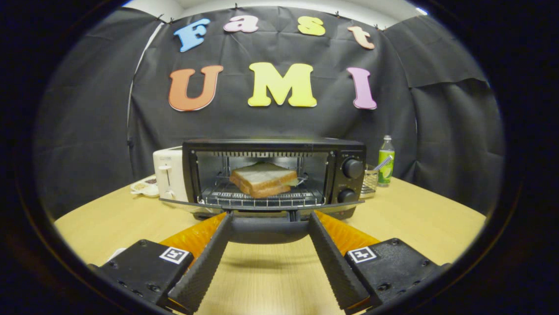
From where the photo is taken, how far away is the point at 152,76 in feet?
2.018

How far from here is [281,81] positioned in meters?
0.729

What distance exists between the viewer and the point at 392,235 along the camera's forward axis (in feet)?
0.707

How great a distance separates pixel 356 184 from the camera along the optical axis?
26.6 centimetres

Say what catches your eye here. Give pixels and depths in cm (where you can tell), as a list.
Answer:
- toaster oven (274, 177)
- white toaster (168, 173): 30.8 cm
- wooden table (424, 220)
- wire basket (370, 180)
- small dish (144, 187): 37.2 cm
- green bottle (386, 161): 38.1 cm

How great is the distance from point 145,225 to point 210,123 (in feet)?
1.941

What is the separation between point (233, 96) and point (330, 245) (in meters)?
0.778

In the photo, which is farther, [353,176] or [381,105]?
[381,105]

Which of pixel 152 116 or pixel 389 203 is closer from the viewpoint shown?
pixel 389 203

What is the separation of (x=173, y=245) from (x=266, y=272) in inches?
6.03

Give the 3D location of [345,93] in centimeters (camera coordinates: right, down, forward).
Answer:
(35.0, -38.5, 73.6)

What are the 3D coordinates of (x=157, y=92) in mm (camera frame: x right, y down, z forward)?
(-672, -422, 635)

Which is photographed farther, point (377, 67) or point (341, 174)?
point (377, 67)

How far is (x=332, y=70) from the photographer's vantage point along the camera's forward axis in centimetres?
74.1

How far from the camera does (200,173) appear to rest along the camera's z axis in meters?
0.270

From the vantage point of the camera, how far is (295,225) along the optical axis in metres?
0.138

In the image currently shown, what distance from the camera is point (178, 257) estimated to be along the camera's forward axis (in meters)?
0.057

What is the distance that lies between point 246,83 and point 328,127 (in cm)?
46.8
